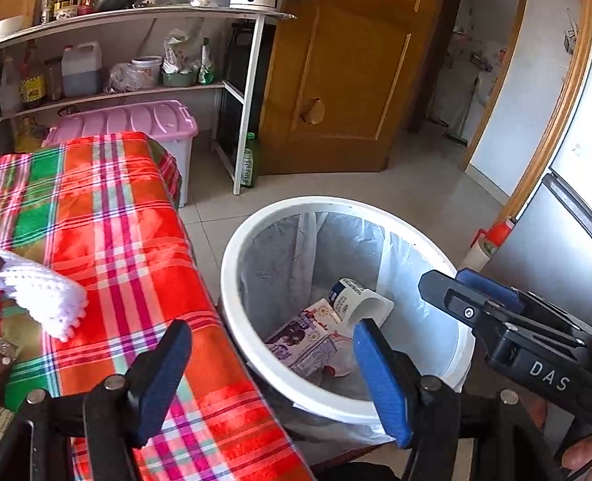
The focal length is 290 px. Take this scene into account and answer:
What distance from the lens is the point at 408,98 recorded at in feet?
4.34

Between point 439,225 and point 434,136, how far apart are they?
1.89 meters

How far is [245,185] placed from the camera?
1181 mm

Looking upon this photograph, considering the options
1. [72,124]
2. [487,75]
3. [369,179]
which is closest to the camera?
[72,124]

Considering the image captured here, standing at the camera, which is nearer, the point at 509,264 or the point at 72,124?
the point at 509,264

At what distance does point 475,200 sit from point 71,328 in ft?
7.36

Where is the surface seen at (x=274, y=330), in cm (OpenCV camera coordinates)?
(-2.5, 10.7, 33.4)

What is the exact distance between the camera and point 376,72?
115.8 cm

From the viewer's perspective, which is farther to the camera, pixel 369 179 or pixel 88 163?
pixel 369 179

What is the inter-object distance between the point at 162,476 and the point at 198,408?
0.05 metres

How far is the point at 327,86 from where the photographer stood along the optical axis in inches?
44.17

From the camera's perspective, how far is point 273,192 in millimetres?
1228

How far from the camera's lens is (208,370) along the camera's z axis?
0.533ft

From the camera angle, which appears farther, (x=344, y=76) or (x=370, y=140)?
(x=370, y=140)

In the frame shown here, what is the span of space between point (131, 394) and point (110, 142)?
0.38 meters

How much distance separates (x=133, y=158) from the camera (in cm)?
31.4

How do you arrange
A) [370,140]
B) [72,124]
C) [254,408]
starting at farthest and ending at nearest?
1. [370,140]
2. [72,124]
3. [254,408]

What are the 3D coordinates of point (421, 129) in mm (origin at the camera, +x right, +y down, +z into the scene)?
(1294, -1127, 2644)

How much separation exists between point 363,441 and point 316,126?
1.26 metres

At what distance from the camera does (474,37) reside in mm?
2230

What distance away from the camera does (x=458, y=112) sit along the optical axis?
111.83 inches

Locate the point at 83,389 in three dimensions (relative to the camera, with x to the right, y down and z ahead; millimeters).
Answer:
(-127, 91, 127)

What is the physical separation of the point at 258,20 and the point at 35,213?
83.7 centimetres
